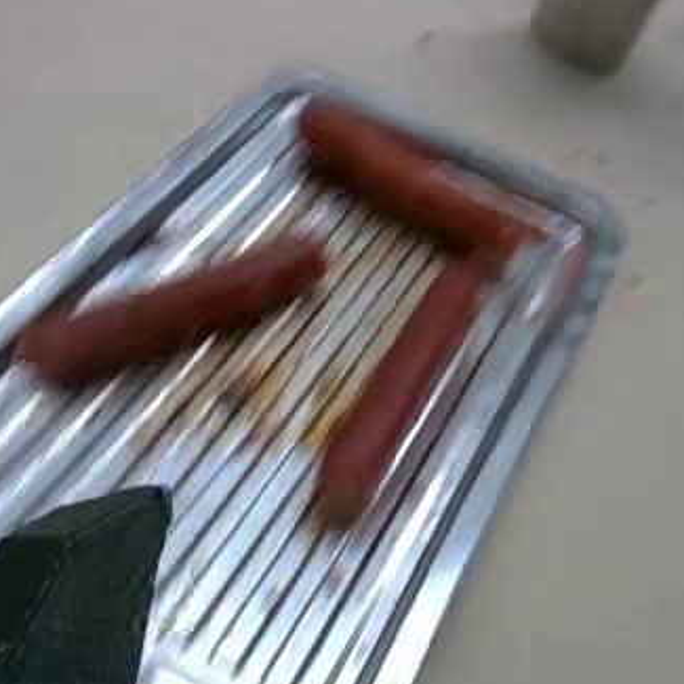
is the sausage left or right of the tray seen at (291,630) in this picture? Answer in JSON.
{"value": "left"}
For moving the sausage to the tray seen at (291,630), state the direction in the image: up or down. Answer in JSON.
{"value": "down"}
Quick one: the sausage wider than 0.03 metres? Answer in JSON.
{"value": false}
